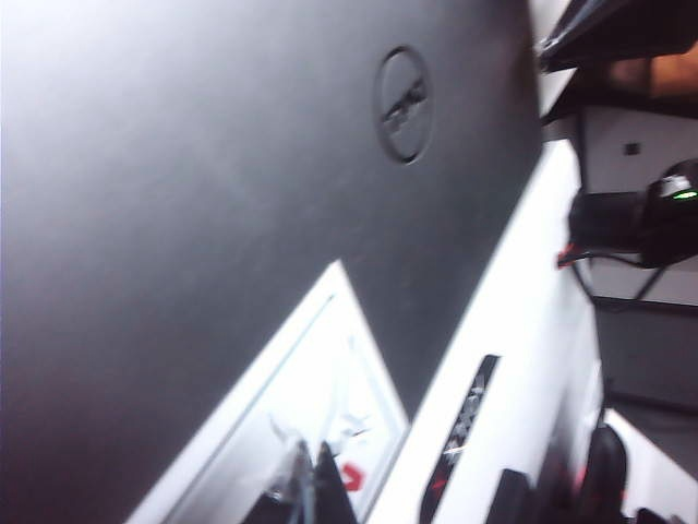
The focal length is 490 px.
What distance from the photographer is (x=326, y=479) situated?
0.085m

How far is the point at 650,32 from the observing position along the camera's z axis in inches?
10.65

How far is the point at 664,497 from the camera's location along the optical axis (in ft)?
2.013

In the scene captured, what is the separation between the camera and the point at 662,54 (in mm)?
277

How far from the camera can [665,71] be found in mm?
879

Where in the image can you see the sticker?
(315, 404)

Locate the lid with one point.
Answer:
(217, 217)
